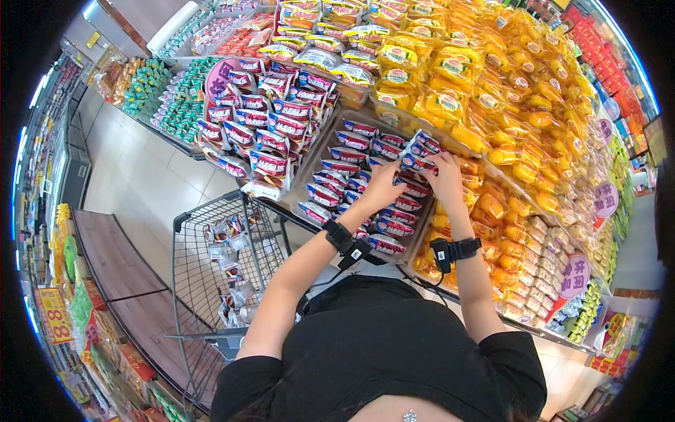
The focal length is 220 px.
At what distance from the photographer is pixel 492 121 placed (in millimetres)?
394

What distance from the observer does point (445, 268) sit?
37.8 centimetres

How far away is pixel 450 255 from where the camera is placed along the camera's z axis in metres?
0.38

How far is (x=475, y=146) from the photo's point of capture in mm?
382

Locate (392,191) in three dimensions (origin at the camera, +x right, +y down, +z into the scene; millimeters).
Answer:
(97, -39, 419)

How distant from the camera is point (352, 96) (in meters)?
0.50

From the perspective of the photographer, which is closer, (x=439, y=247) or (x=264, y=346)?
(x=264, y=346)

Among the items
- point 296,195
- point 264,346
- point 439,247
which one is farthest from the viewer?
point 296,195

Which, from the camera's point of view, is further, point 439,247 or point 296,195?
point 296,195

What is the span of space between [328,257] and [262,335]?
0.18m

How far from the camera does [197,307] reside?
65.3 centimetres

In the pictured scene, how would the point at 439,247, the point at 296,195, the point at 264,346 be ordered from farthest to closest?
the point at 296,195 → the point at 439,247 → the point at 264,346

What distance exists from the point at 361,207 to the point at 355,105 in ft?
1.03

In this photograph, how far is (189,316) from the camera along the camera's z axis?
59.6 centimetres

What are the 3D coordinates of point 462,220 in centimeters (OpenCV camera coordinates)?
(22.5, 1.6, 36.4)

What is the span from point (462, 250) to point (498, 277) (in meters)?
0.18

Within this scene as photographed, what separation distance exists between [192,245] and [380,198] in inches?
31.82

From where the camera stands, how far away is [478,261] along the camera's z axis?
343 mm

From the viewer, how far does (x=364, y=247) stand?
38.8cm

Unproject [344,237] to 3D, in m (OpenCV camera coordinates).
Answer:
(0.002, 0.047, 0.380)

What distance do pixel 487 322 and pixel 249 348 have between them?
375mm

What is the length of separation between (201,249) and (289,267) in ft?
2.37
